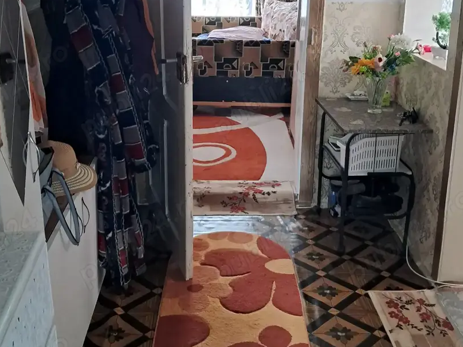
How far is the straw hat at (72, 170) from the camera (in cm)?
232.5
